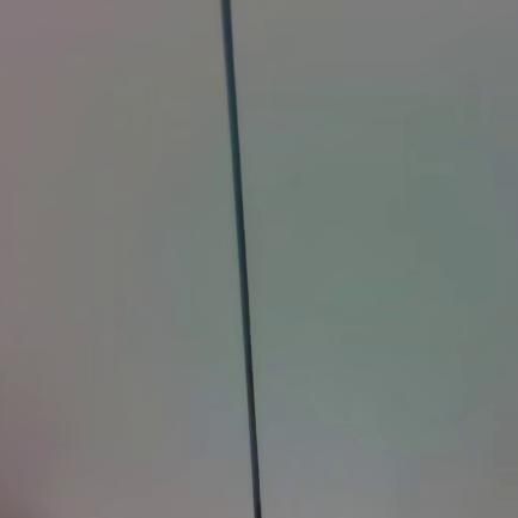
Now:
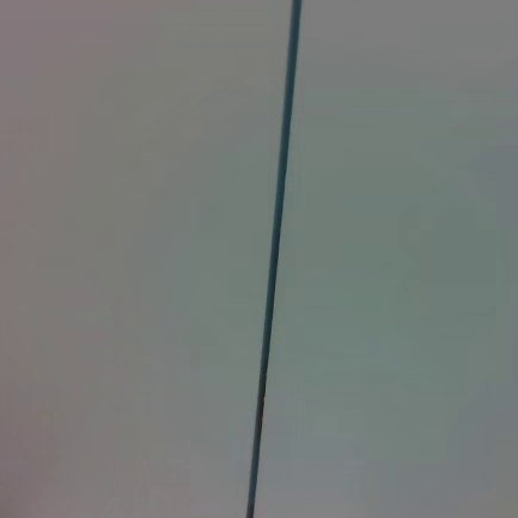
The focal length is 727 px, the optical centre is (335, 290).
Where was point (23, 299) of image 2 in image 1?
out of view
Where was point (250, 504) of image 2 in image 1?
[256, 459]
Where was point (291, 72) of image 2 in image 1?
[230, 15]
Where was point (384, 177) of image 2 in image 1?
[341, 113]
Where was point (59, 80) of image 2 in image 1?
out of view
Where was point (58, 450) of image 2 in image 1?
[58, 433]
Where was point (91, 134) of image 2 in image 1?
[37, 109]
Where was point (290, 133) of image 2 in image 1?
[238, 80]
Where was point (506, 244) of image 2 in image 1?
[473, 165]
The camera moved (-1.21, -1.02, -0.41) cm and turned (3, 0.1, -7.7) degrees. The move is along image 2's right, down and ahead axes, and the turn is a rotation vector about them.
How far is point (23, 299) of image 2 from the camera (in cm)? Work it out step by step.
Match in image 1: out of view, so can't triangulate
Depth ≈ 40.9 cm
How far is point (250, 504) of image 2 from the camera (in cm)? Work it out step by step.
Match in image 1: (256, 459)
Lens distortion: small
With the camera's turn undone = (256, 459) rotated by (-3, -0.1, 7.7) degrees = (229, 487)
Parallax in x = 229 - 250 = -21 px
Pixels from centre = 229 - 335 = -106 px
Depth = (focal length · move right - pixels from centre · move ahead) / parallax = (727 · (-1.21) - (-106) · (-0.41)) / (-21) = (-879.67 - 43.46) / (-21) = -923.13 / (-21) = 44.0 cm
